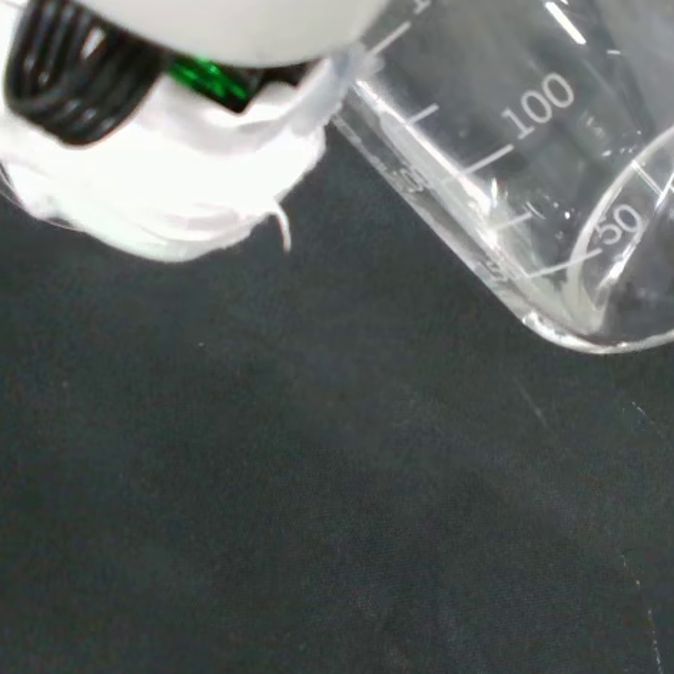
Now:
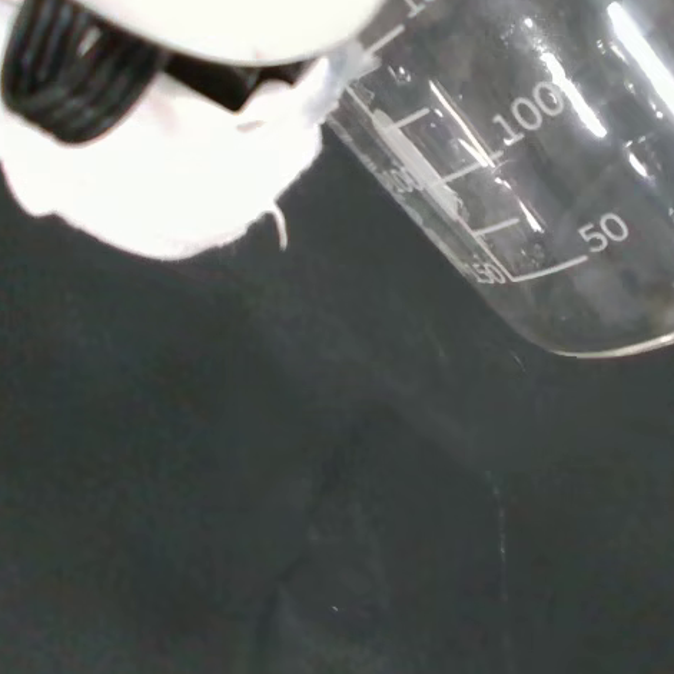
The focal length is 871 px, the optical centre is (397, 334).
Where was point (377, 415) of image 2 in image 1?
[461, 494]
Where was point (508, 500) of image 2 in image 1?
[655, 591]
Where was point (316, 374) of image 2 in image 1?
[377, 449]
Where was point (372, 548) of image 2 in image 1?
[478, 669]
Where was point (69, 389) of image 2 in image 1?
[72, 495]
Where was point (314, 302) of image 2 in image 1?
[364, 364]
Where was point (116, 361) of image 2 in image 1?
[128, 455]
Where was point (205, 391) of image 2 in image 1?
[239, 482]
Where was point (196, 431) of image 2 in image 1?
[232, 532]
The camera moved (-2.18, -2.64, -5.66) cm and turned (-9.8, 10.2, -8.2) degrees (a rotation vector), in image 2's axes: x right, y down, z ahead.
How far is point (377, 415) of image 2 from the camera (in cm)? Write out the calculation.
Same point in image 1: (461, 494)
Lens distortion: small
Without the rotation = (461, 494) rotated by (9.8, -10.2, 8.2) degrees = (293, 340)
Shift in x = 293 - 377 = -84 px
Pixels from centre = 293 - 397 = -104 px
Depth = (focal length * move right - pixels from centre * move ahead) / shift = (871 * (-2.18) - (-104) * (-5.66)) / (-84) = (-1898.78 - 588.64) / (-84) = -2487.42 / (-84) = 29.6 cm
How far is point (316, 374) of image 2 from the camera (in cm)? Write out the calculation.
Same point in image 1: (377, 449)
Lens distortion: small
Without the rotation = (377, 449) rotated by (9.8, -10.2, 8.2) degrees = (215, 285)
Shift in x = 215 - 316 = -101 px
Pixels from centre = 215 - 397 = -182 px
Depth = (focal length * move right - pixels from centre * move ahead) / shift = (871 * (-2.18) - (-182) * (-5.66)) / (-101) = (-1898.78 - 1030.12) / (-101) = -2928.9 / (-101) = 29.0 cm
